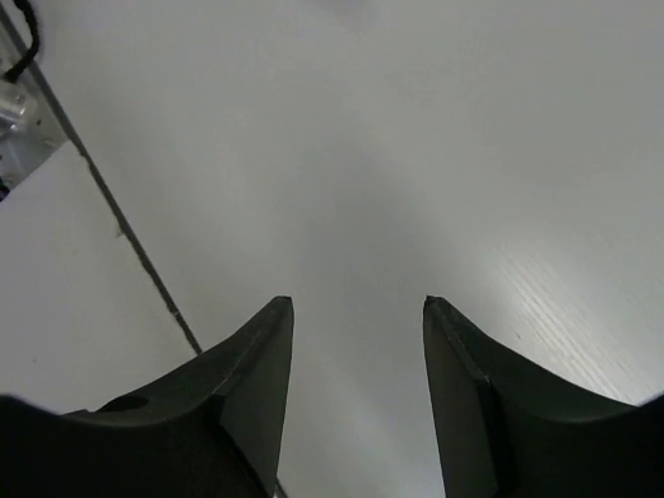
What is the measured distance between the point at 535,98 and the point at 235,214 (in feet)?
0.942

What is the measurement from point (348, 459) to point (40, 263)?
14.69 inches

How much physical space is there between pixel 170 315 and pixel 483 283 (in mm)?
289

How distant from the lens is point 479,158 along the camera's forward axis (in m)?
0.414

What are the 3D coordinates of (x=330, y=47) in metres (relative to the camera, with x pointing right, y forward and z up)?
(-0.001, 0.469, 0.190)

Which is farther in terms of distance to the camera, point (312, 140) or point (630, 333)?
point (312, 140)

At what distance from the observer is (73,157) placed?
1.777 ft

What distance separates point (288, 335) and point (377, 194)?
30.5 cm

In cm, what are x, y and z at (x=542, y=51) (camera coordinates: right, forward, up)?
(17.8, 40.8, 16.8)

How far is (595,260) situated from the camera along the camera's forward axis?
377mm

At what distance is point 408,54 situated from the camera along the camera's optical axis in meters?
0.444

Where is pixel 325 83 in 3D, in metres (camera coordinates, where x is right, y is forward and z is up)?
(-0.006, 0.466, 0.155)

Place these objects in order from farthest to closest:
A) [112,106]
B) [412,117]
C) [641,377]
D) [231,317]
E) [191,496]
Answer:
[112,106]
[231,317]
[412,117]
[641,377]
[191,496]

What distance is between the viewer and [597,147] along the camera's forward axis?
1.266 ft

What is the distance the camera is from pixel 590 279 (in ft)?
1.236

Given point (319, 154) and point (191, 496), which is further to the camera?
point (319, 154)

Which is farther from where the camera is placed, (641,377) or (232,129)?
(232,129)

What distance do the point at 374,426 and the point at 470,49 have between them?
0.334m

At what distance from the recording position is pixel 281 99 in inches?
18.85

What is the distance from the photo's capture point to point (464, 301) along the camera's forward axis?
1.328 feet

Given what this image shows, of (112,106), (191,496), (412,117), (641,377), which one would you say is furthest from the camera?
(112,106)

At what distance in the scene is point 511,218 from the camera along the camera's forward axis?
401mm

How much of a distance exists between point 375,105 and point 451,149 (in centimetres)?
8.2
